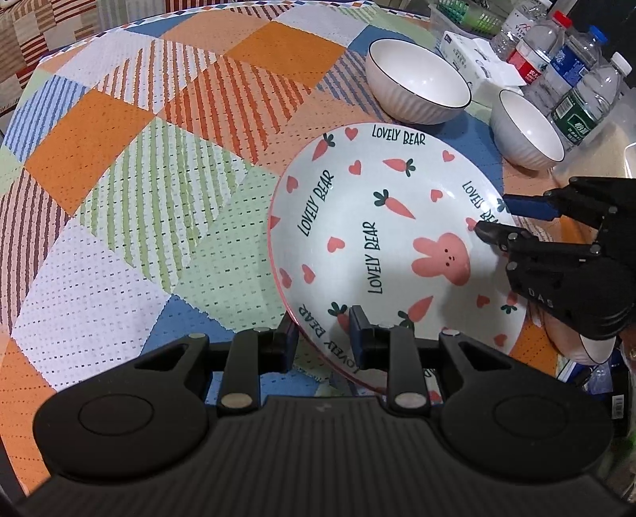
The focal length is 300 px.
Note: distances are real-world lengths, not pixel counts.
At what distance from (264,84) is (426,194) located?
0.202 meters

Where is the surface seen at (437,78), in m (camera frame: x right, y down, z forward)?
(0.137, -0.196, 0.291)

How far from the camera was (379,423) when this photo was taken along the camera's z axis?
5.3 centimetres

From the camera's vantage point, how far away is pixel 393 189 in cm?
21.9

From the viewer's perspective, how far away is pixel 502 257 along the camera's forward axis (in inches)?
8.02

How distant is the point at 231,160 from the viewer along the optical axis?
0.774 feet

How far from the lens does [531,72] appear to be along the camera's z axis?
12.83 inches

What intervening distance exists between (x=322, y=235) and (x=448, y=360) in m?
0.121

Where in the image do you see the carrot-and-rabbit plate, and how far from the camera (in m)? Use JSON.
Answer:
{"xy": [382, 243], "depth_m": 0.200}

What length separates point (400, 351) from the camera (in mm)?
84

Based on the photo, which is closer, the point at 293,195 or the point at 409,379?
the point at 409,379

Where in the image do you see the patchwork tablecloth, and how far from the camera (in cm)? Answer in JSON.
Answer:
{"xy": [159, 167], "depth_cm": 21.9}

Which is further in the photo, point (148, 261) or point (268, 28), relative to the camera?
point (268, 28)

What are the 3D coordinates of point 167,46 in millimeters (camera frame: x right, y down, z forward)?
(-199, -260, 285)

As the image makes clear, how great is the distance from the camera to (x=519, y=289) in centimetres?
16.1

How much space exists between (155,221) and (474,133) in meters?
0.369

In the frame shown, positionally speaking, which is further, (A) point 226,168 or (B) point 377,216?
(A) point 226,168

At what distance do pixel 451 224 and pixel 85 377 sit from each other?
0.990ft

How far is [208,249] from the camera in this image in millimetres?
204
